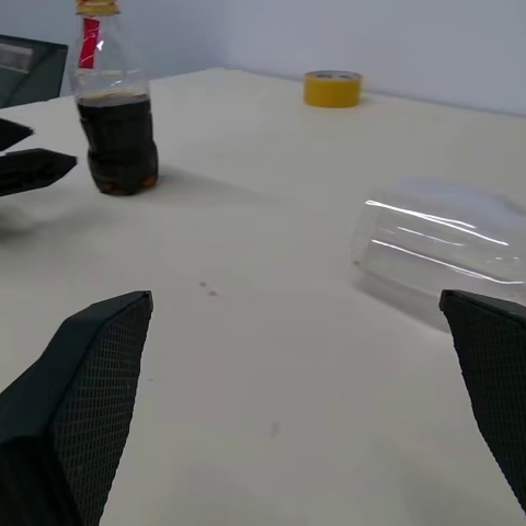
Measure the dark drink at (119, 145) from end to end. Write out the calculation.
Actual span ~ 8.0 cm
Opposite edges: (112, 93), (126, 194)
Apparent span = sqrt((126 - 112)**2 + (194 - 93)**2) = 102 px
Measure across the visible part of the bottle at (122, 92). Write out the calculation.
Actual span ~ 5.7 cm
Opposite edges: (76, 103), (148, 87)
Apparent span = sqrt((148 - 76)**2 + (103 - 87)**2) = 74 px
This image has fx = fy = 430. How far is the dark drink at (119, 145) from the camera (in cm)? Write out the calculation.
Distance = focal length * actual span / apparent span = 430 * 8.0 / 102 = 33.7 cm
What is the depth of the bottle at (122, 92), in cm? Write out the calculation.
Distance = focal length * actual span / apparent span = 430 * 5.7 / 74 = 33.1 cm
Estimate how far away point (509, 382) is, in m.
0.076
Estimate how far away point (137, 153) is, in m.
0.360
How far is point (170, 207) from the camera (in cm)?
35.0
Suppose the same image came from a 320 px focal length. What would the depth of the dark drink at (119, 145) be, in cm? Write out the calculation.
Distance = focal length * actual span / apparent span = 320 * 8.0 / 102 = 25.1 cm
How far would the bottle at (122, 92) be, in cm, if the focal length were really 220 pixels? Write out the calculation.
Distance = focal length * actual span / apparent span = 220 * 5.7 / 74 = 16.9 cm
